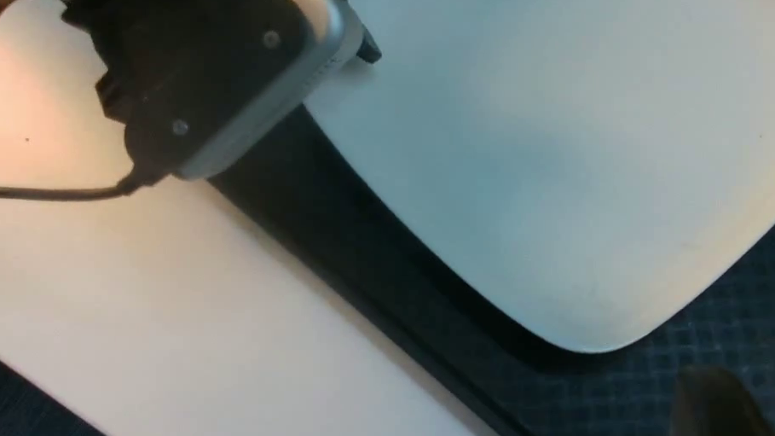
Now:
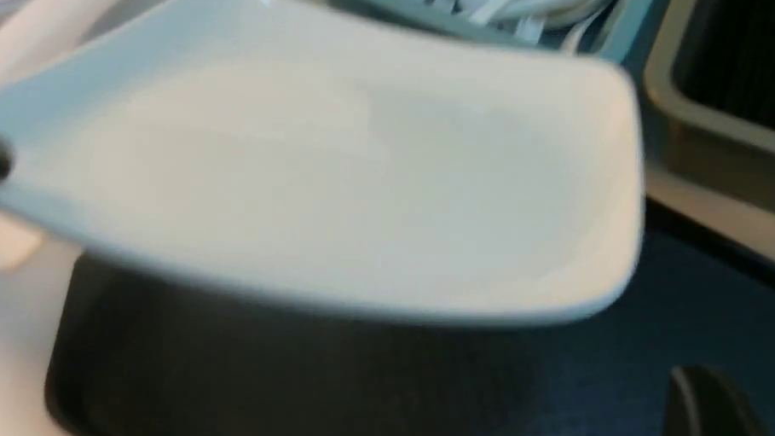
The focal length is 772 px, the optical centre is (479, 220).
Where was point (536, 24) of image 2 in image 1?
out of view
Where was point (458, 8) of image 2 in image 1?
out of view
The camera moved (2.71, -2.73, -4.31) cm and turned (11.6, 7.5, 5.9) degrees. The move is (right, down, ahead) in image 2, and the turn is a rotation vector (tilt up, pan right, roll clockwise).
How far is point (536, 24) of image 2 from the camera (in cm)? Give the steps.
Same point in image 1: out of view, so can't triangulate
Depth by eye: about 54.2 cm
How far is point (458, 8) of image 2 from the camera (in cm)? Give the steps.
Same point in image 1: out of view, so can't triangulate
Depth by eye: about 54.0 cm
